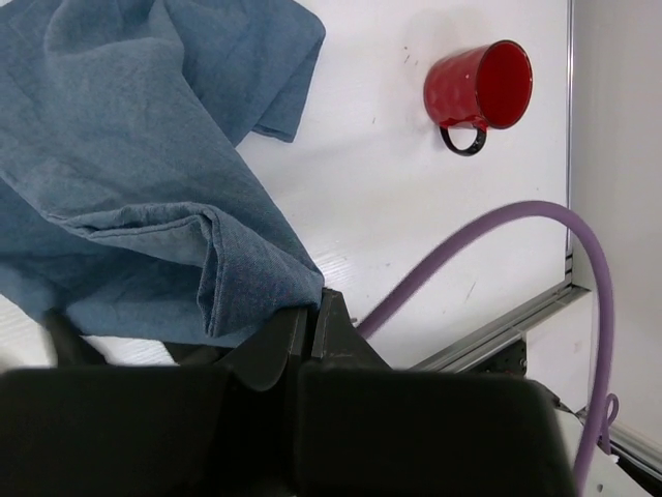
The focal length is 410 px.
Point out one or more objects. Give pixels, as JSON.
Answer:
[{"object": "cloth", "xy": [134, 154]}]

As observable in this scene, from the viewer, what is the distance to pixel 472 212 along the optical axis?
56.5cm

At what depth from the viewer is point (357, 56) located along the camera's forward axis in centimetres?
42.7

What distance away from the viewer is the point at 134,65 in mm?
264

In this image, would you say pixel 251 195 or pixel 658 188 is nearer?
pixel 251 195

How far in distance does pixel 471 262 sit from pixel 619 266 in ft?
1.021

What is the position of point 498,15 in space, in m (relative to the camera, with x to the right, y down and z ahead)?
(0.211, -0.299, 0.507)

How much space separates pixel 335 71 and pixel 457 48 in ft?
0.572

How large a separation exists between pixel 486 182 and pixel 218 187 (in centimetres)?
45.1

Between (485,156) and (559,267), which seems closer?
(485,156)

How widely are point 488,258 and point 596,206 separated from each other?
0.824ft

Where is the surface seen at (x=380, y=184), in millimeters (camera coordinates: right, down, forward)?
(57, -79, 478)

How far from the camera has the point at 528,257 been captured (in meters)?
0.649

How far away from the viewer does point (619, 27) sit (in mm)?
579

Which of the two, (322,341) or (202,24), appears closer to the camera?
(322,341)

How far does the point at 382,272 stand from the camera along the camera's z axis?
512 mm

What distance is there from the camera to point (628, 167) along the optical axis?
627 mm

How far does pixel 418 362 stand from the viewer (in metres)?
0.583
